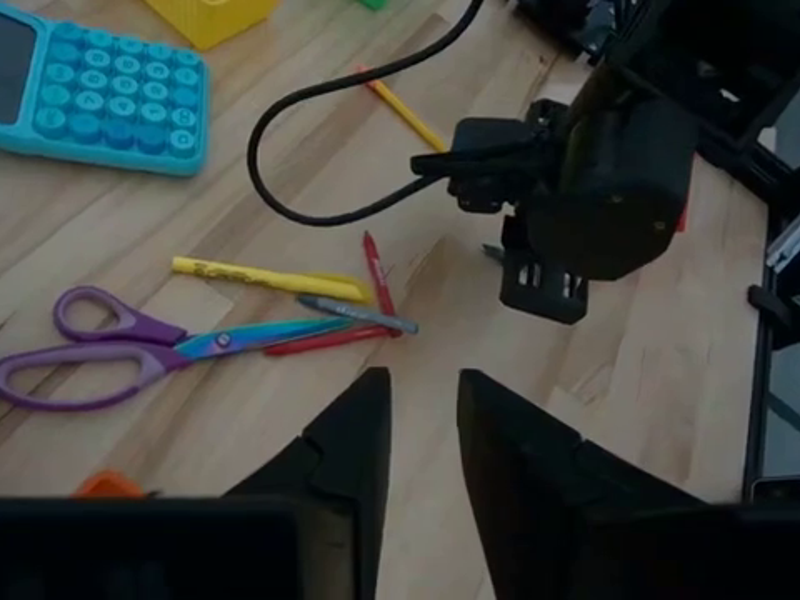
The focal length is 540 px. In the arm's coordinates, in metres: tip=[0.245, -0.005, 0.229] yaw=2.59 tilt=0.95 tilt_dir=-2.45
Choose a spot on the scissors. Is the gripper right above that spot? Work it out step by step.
Scissors: at (145, 340)
Spot straight below the gripper: (227, 540)
Offset right in the image ≈ -0.064 m
Offset up in the image ≈ 0.106 m
Image right, in the arm's axes = (cos(yaw), sin(yaw)) = (cos(2.59), sin(2.59)) = (-0.852, 0.524)
Image up, in the arm's axes = (-sin(yaw), cos(yaw)) = (-0.524, -0.852)
Move = offset right · image right + offset up · image up = -0.064 · (-0.852, 0.524) + 0.106 · (-0.524, -0.852) = (-0.001, -0.124) m
New position = tip + move = (0.245, -0.005) + (-0.001, -0.124) = (0.244, -0.129) m
Distance to move = √((-0.001)² + (-0.124)²) = 0.124 m
Lined up (within 0.02 m)? 0.124 ≥ 0.02, so no
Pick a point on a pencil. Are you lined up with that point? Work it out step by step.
Pencil: at (419, 124)
Spot straight below the gripper: (227, 540)
Offset right in the image ≈ 0.117 m
Offset up in the image ≈ 0.353 m
Image right, in the arm's axes = (cos(yaw), sin(yaw)) = (cos(2.59), sin(2.59)) = (-0.852, 0.524)
Image up, in the arm's axes = (-sin(yaw), cos(yaw)) = (-0.524, -0.852)
Move = offset right · image right + offset up · image up = 0.117 · (-0.852, 0.524) + 0.353 · (-0.524, -0.852) = (-0.285, -0.239) m
New position = tip + move = (0.245, -0.005) + (-0.285, -0.239) = (-0.040, -0.244) m
Distance to move = √((-0.285)² + (-0.239)²) = 0.372 m
Lined up (within 0.02 m)? 0.372 ≥ 0.02, so no
